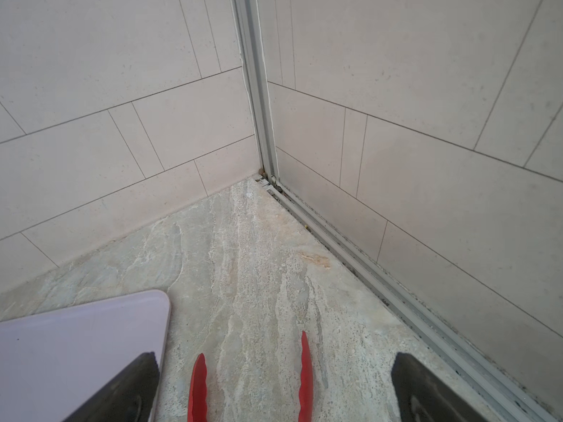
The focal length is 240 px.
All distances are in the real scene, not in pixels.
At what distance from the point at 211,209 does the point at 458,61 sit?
0.409m

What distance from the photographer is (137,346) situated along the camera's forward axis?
0.292m

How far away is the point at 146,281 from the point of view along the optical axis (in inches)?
14.55

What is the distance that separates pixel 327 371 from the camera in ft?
0.832

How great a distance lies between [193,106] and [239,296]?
33.5cm

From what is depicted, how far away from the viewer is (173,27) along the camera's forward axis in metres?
0.393

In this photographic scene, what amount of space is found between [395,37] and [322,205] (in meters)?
0.276

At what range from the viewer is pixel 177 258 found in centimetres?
39.8

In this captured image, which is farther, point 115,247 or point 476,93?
point 115,247

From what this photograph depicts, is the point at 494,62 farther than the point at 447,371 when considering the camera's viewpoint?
No

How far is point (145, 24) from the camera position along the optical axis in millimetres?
375

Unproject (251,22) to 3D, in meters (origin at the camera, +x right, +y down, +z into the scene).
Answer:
(-0.052, -0.292, 0.425)

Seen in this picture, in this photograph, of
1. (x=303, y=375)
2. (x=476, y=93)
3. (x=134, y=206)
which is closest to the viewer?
(x=476, y=93)

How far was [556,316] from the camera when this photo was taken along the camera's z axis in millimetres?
219

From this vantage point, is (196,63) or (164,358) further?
(196,63)

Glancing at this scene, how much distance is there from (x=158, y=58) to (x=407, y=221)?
442mm

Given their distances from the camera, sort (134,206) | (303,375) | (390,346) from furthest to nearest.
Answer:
1. (134,206)
2. (390,346)
3. (303,375)

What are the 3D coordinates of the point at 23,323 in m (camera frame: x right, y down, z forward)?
(-0.380, 0.154, 0.330)

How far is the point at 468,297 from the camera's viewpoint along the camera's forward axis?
0.283 meters

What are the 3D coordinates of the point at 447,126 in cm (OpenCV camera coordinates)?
(15.4, -7.2, 23.9)

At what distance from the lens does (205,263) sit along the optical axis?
382 millimetres

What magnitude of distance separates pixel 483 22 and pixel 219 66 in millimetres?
383

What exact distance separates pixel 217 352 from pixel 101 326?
0.583 feet
